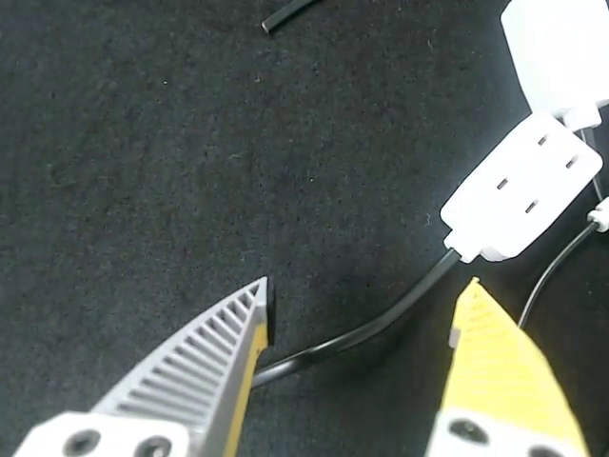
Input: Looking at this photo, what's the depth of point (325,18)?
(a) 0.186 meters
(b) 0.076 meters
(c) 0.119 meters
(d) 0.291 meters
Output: a
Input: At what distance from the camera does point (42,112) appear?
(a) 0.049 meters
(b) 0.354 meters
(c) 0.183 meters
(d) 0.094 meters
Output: c
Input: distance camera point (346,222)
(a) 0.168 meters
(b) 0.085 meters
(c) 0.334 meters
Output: a
